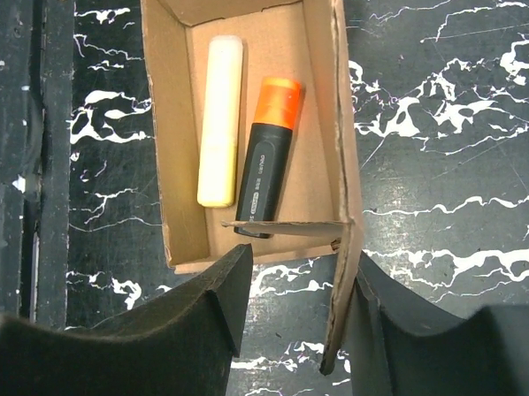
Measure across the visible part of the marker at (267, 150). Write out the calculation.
True size: about 2.6 cm
Opposite edges: (248, 146), (288, 155)
Apparent size = sqrt((288 - 248)^2 + (155 - 146)^2) = 41 px
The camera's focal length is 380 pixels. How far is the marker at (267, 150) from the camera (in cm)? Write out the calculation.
Depth = focal length * true size / apparent size = 380 * 2.6 / 41 = 24.1 cm
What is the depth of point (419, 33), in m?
0.263
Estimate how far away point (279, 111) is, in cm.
24.5
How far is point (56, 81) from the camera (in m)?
0.290
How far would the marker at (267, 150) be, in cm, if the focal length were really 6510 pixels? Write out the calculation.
Depth = focal length * true size / apparent size = 6510 * 2.6 / 41 = 412.8 cm
